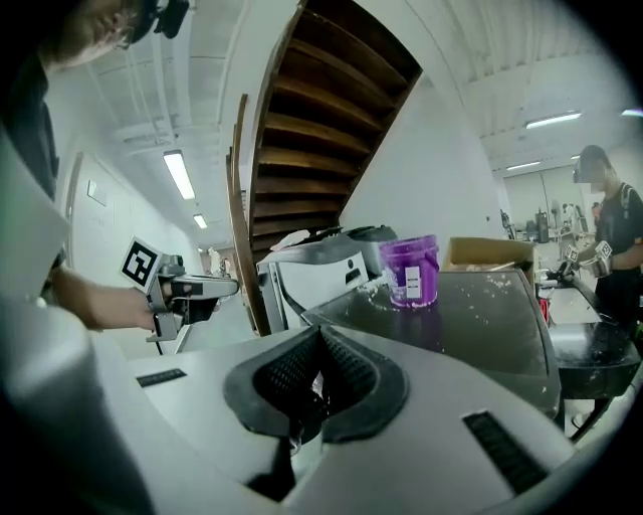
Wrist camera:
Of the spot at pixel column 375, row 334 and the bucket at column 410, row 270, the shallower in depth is the spot at pixel column 375, row 334.
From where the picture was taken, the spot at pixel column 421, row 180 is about 1194 mm away.
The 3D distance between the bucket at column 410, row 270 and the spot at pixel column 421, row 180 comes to 1316 mm.
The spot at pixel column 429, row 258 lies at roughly 329 mm from the camera.
